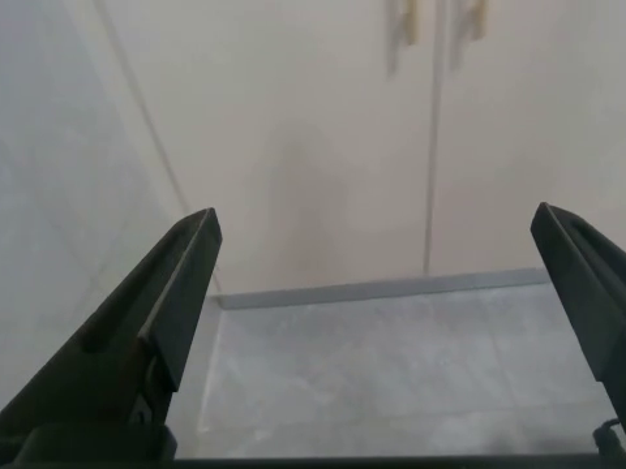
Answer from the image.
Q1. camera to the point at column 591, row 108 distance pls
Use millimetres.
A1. 600 millimetres

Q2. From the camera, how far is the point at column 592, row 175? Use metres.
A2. 0.676 metres

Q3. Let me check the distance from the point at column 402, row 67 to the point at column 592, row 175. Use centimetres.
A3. 38.5 centimetres

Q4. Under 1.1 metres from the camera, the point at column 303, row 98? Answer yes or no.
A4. yes

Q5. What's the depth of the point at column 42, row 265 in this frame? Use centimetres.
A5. 44.2 centimetres

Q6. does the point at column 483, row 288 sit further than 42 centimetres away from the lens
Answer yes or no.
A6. yes

